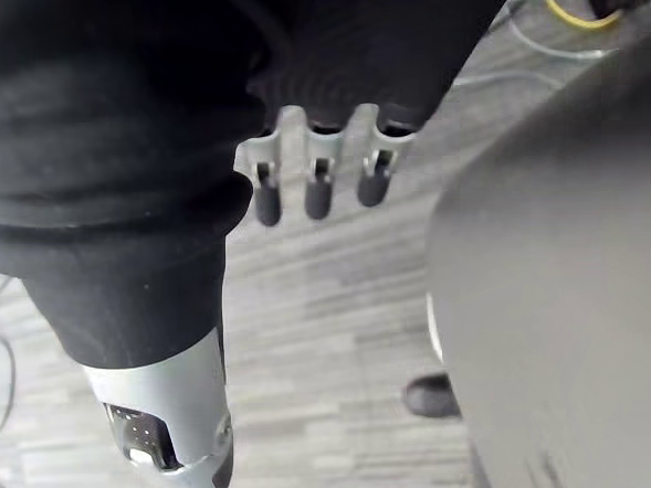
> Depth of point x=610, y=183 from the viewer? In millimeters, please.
75mm
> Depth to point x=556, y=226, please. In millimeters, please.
86mm
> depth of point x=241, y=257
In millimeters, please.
758mm
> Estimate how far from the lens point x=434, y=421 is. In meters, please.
0.632m
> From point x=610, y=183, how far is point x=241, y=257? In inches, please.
28.8in
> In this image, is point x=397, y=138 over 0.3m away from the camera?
nope
